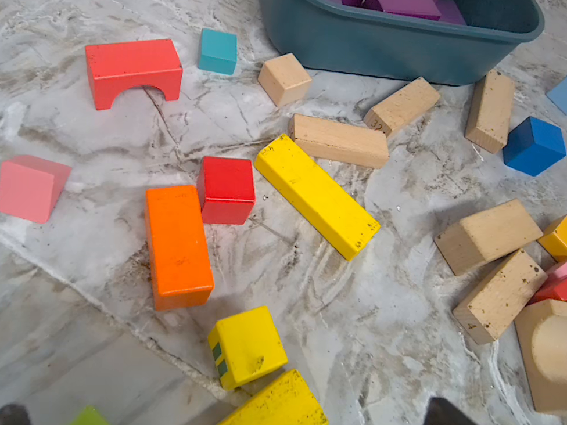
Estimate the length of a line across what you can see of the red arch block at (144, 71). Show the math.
Real size ≈ 5.9 cm
Edge pixels: (88, 78), (182, 68)
Size in the image = √((182 - 88)² + (78 - 68)²) = 95 px
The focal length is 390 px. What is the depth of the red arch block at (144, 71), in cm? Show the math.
Depth = focal length × real size / size in the image = 390 × 5.9 / 95 = 24.2 cm
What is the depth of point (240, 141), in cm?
27.7
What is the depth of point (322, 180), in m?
0.258
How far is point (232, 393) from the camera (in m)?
0.201
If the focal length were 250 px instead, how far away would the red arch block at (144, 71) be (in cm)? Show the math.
Depth = focal length × real size / size in the image = 250 × 5.9 / 95 = 15.5 cm
